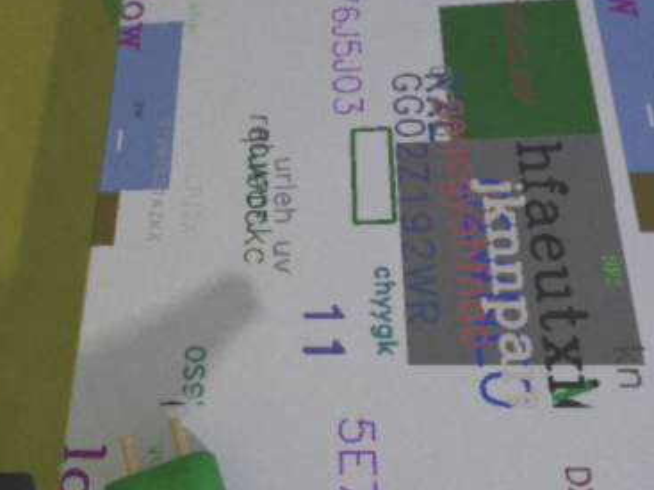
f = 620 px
> What is the depth separation between the surface at (428,293) and the surface at (68,116), the farther of the two in cm?
28 centimeters
> The surface at (232,184) is how far from the camera in cm?
27 centimeters
> How far into the scene is the surface at (52,88), counting from the camera in cm?
50 centimeters
